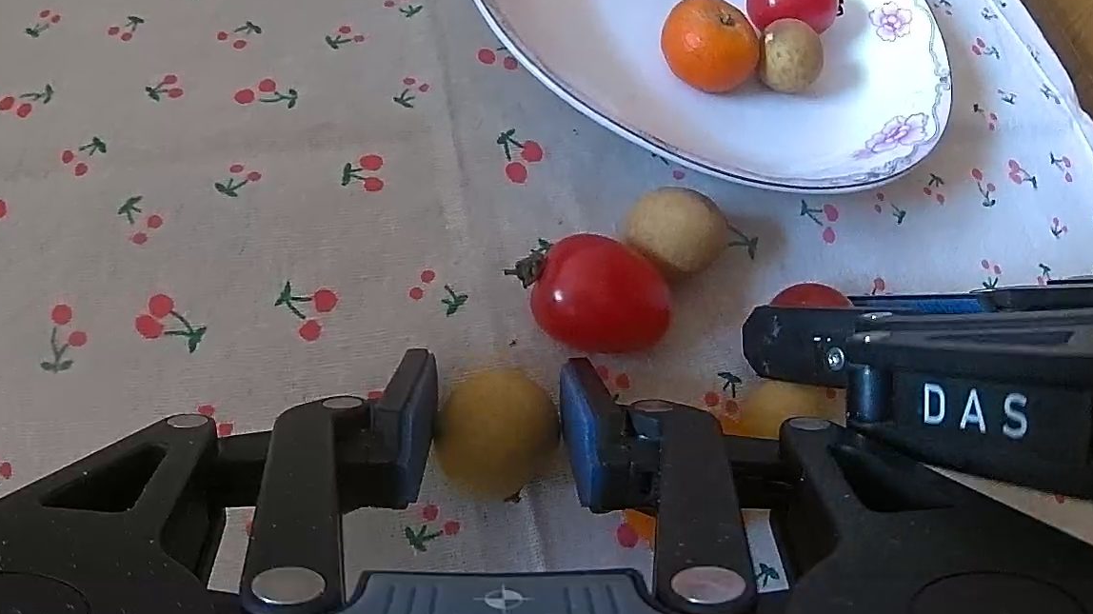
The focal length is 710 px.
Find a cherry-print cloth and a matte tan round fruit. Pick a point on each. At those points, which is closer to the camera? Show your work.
Cherry-print cloth: pixel (163, 119), depth ≈ 19.6 cm
Matte tan round fruit: pixel (496, 424), depth ≈ 13.9 cm
Compare the depths: 13.9 < 19.6
Answer: matte tan round fruit
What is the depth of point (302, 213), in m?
0.190
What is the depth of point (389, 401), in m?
0.120
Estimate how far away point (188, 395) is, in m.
0.158
